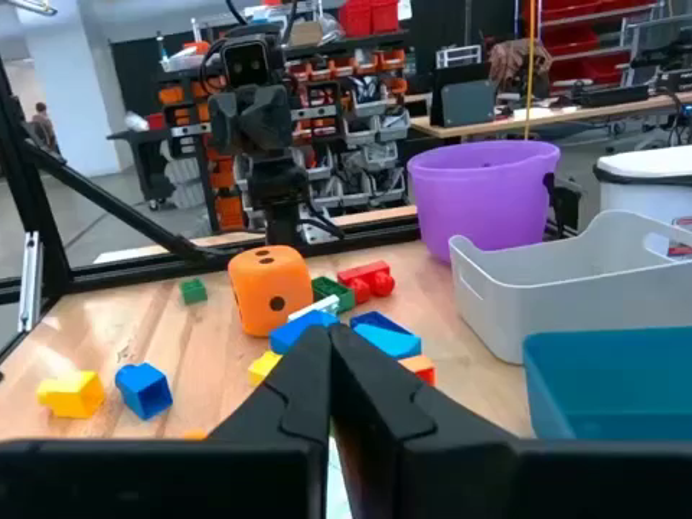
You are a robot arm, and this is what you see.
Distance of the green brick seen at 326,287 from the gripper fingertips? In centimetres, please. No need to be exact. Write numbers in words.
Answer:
forty-five centimetres
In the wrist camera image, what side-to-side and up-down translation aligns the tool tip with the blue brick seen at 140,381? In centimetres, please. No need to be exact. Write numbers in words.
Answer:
left: fourteen centimetres; down: nineteen centimetres
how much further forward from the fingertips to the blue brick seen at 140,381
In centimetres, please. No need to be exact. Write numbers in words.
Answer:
twenty-six centimetres
